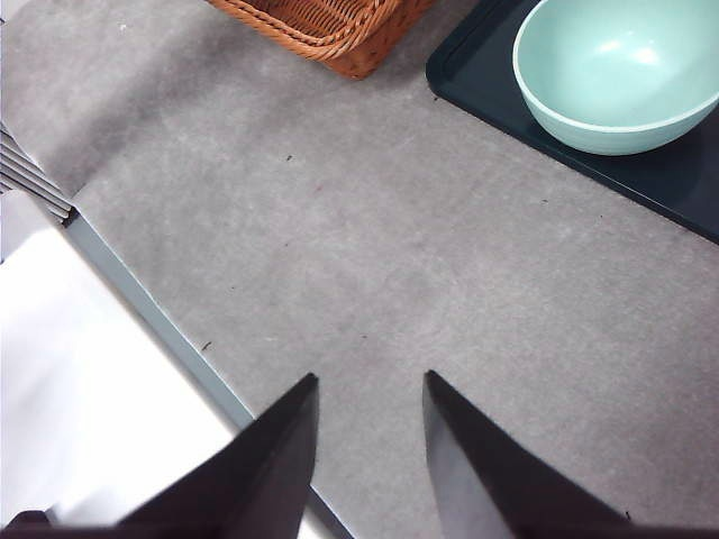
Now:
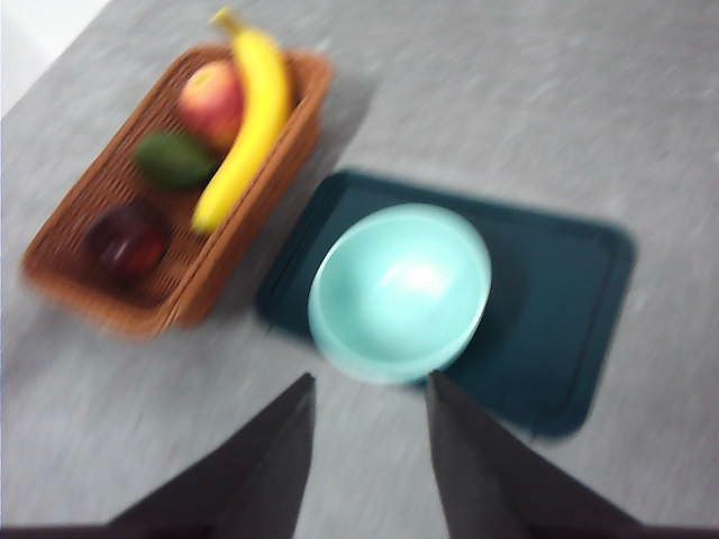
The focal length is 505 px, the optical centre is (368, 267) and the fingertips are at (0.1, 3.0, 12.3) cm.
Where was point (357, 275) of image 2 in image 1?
[563, 42]
